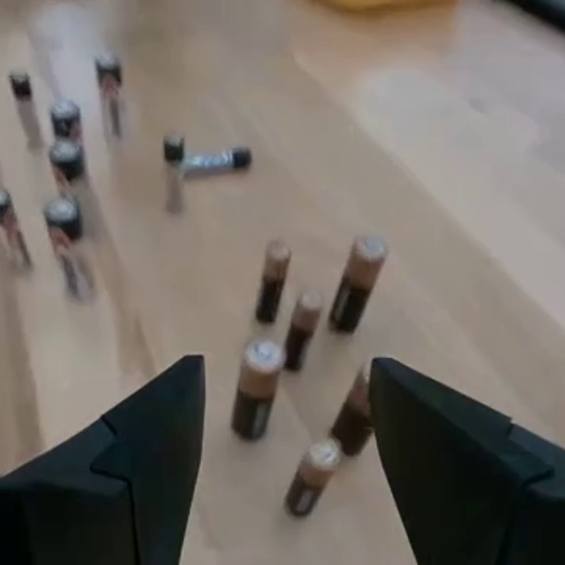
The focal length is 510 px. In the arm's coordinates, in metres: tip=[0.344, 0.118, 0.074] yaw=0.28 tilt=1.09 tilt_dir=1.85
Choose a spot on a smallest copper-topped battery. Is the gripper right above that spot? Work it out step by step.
Smallest copper-topped battery: pixel (308, 308)
Going straight down, the gripper lands at: (269, 512)
Error right in the picture: about 0.014 m
Error up in the picture: about 0.059 m
Picture right, in the arm's axes = (cos(yaw), sin(yaw)) = (cos(0.28), sin(0.28)) = (0.961, 0.276)
Picture up, in the arm's axes = (-sin(yaw), cos(yaw)) = (-0.276, 0.961)
Move = error right * picture right + error up * picture up = 0.014 * (0.961, 0.276) + 0.059 * (-0.276, 0.961) = (-0.003, 0.061) m
New position = tip + move = (0.344, 0.118) + (-0.003, 0.061) = (0.341, 0.179) m
Length of the move = sqrt((-0.003)^2 + 0.061^2) = 0.061 m
Lined up (within 0.02 m)? 0.061 >= 0.02, so no
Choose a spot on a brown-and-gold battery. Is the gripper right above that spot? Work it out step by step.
Brown-and-gold battery: pixel (262, 361)
Going straight down, the gripper lands at: (269, 512)
Error right in the picture: about -0.004 m
Error up in the picture: about 0.029 m
Picture right, in the arm's axes = (cos(yaw), sin(yaw)) = (cos(0.28), sin(0.28)) = (0.961, 0.276)
Picture up, in the arm's axes = (-sin(yaw), cos(yaw)) = (-0.276, 0.961)
Move = error right * picture right + error up * picture up = -0.004 * (0.961, 0.276) + 0.029 * (-0.276, 0.961) = (-0.012, 0.027) m
New position = tip + move = (0.344, 0.118) + (-0.012, 0.027) = (0.332, 0.145) m
Length of the move = sqrt((-0.012)^2 + 0.027^2) = 0.030 m
Lined up (within 0.02 m)? 0.030 >= 0.02, so no
